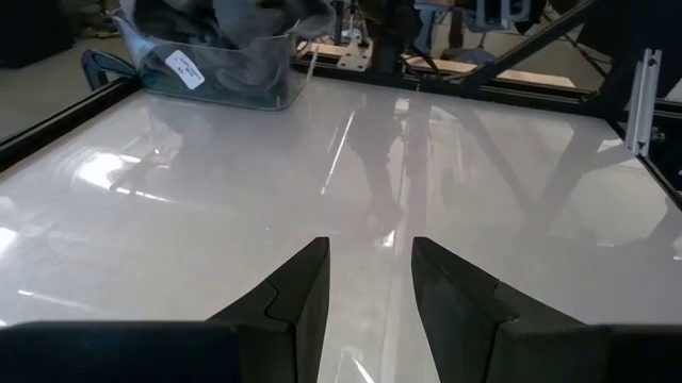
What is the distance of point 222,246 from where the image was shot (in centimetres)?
30.7

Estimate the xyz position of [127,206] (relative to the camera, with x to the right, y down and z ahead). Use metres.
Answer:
(-0.213, 0.012, 0.338)

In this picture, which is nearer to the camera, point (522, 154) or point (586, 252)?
point (586, 252)

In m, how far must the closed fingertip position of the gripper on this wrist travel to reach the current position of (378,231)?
0.225

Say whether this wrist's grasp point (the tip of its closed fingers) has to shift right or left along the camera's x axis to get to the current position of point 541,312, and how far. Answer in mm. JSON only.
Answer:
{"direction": "right", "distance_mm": 26}

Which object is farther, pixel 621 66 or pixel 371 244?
pixel 621 66

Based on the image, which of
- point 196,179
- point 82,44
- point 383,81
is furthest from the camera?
point 82,44

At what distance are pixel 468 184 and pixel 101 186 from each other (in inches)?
15.70

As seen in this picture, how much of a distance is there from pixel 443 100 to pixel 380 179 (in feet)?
0.823

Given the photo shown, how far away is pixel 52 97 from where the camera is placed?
237.9 centimetres

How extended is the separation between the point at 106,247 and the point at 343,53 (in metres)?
0.520

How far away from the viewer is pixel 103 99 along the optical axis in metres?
0.486

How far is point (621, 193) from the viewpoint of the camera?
1.318ft

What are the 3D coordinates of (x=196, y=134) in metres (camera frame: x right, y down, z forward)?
(-0.189, -0.078, 0.444)

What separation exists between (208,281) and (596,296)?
32.4 centimetres

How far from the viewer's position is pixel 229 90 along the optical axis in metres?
0.483

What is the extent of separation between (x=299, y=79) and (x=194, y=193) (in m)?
0.289

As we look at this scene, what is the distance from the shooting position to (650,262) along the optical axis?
321 millimetres

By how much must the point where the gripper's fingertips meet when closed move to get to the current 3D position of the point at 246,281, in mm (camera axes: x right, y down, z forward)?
(-88, 51, 171)

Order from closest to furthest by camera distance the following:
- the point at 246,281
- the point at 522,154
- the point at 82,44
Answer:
the point at 246,281
the point at 522,154
the point at 82,44

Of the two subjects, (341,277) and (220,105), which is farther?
(220,105)

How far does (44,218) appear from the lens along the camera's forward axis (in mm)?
319

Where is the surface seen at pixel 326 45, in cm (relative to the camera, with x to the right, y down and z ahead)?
(-3.3, -29.9, 68.6)

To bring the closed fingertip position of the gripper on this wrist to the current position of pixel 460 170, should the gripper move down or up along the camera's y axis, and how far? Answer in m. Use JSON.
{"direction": "up", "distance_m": 0.048}

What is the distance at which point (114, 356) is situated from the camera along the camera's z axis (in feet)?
0.117

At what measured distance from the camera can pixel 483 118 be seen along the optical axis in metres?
0.524

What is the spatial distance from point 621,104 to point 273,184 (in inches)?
21.18
